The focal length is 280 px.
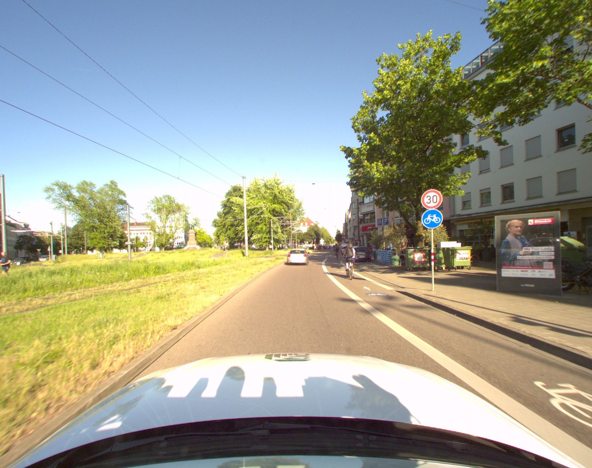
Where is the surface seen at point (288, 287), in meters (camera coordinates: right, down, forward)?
(-0.34, 2.05, 10.63)

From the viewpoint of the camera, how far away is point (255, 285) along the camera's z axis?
36.1ft

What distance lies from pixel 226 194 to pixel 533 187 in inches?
2261

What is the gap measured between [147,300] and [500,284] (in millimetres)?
10412

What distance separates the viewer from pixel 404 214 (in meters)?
19.7

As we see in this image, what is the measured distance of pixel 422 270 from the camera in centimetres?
1574

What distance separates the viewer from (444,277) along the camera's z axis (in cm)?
1268

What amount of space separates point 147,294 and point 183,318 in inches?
166

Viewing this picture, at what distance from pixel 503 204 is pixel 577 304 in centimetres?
2067

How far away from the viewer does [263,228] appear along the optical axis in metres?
55.5

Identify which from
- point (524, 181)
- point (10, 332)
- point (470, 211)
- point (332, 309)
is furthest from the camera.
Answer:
point (470, 211)

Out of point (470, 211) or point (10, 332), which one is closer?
point (10, 332)

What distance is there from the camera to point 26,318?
547cm

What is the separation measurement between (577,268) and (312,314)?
787 cm

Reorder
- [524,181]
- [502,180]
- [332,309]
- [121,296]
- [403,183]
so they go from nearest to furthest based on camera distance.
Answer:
[332,309] < [121,296] < [403,183] < [524,181] < [502,180]

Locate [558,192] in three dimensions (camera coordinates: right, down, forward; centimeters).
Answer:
(1815, -277, 2029)

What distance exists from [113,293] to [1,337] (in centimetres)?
474

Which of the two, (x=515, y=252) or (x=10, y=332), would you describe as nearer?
(x=10, y=332)

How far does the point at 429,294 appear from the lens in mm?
8336

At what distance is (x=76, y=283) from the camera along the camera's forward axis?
1139cm

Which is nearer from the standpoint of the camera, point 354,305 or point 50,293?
point 354,305

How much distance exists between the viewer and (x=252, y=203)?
5356cm

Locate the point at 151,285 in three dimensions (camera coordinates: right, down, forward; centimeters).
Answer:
(-599, 211, 1101)
